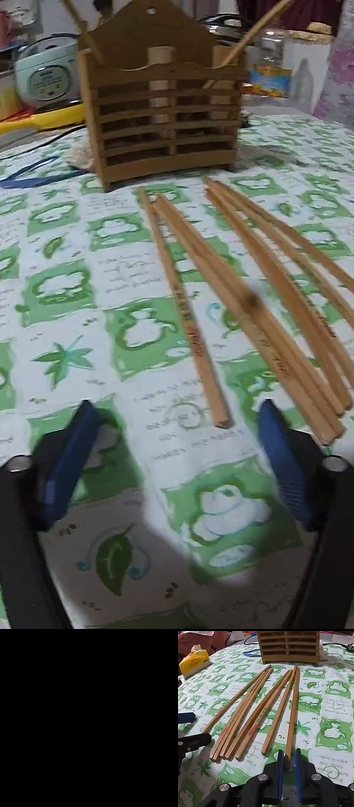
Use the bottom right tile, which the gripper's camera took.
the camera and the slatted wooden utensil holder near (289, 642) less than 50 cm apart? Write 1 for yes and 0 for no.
1
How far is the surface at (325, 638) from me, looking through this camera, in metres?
0.479 m.
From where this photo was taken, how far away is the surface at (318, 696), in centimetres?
Roughly 17.5 cm from the viewpoint.
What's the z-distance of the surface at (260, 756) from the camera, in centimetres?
13.1 cm, roughly.
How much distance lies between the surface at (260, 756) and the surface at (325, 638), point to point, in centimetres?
It comes to 63.7 cm.
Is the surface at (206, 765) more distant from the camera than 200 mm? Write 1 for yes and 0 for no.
0
